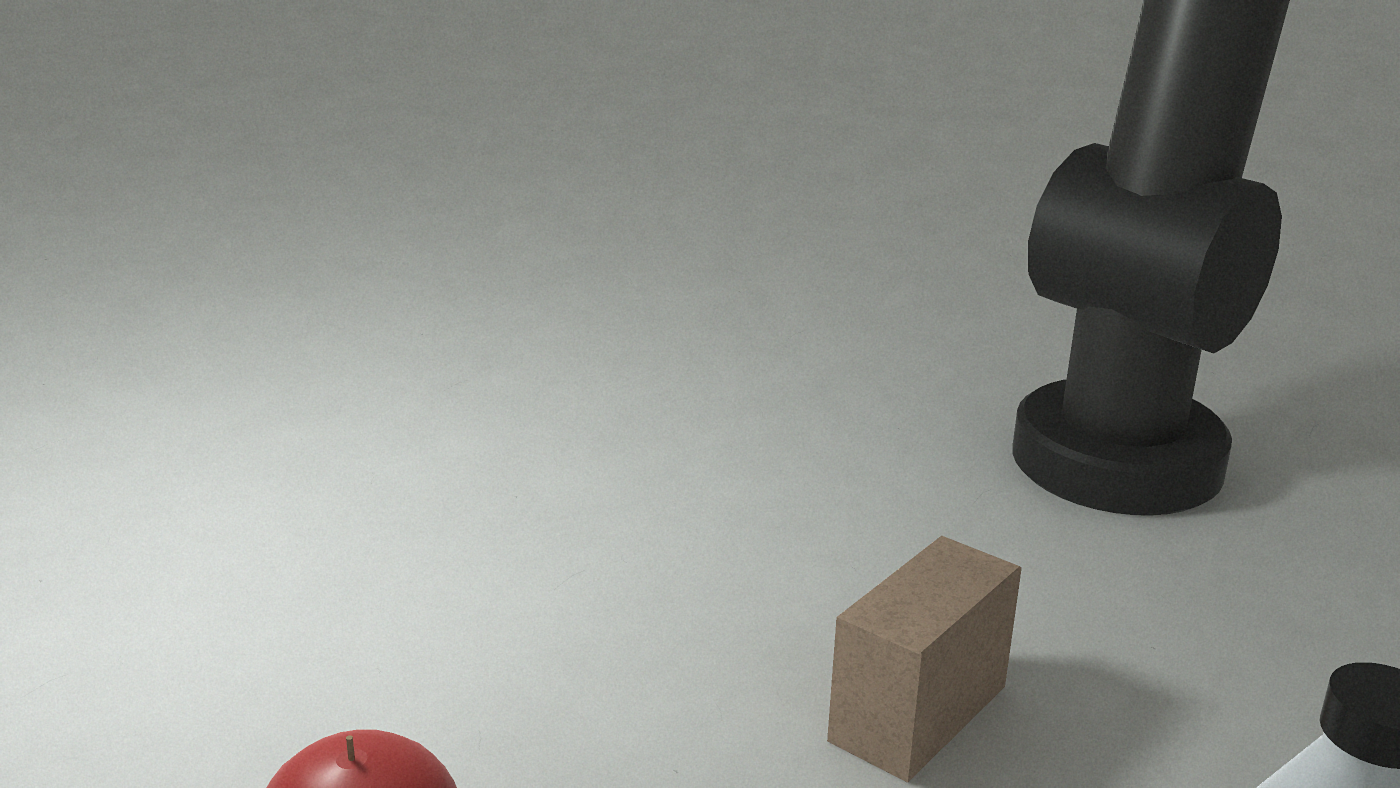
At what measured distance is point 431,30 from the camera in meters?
2.128

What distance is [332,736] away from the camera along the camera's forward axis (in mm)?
557

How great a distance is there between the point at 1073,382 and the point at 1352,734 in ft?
1.697

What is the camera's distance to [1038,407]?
36.14 inches

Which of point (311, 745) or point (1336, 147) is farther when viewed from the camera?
point (1336, 147)

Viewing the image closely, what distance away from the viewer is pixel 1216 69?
2.575 feet

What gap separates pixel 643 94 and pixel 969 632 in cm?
126.5

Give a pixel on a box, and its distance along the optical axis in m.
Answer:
(921, 655), 0.611 m

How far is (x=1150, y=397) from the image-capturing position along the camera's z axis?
0.857 meters

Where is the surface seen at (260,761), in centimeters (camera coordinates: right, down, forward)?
(-20.1, 16.8, 64.6)

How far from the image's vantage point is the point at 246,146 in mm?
1548

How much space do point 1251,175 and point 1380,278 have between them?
1.018ft

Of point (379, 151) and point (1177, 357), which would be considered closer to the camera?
point (1177, 357)

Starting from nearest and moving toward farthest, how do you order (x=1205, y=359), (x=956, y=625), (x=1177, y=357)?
(x=956, y=625) → (x=1177, y=357) → (x=1205, y=359)

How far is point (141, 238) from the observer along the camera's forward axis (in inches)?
50.18

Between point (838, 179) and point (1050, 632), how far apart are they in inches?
32.00

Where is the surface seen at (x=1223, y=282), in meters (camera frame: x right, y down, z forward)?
(0.301, -0.064, 0.811)

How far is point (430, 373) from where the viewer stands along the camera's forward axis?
1.028m
